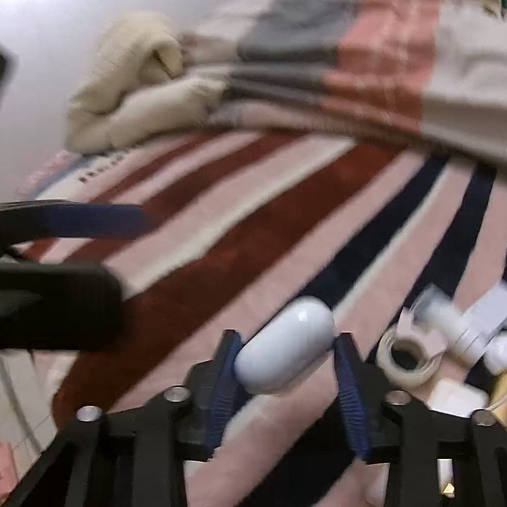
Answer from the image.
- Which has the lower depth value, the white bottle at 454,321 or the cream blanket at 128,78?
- The white bottle.
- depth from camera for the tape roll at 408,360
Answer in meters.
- 0.171 meters.
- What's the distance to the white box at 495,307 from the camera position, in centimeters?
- 17.1 centimeters.
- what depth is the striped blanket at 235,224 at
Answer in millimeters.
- 292 millimeters.
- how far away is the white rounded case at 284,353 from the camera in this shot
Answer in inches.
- 4.1 inches.
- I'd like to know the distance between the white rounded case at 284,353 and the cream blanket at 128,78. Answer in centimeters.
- 67.0 centimeters.
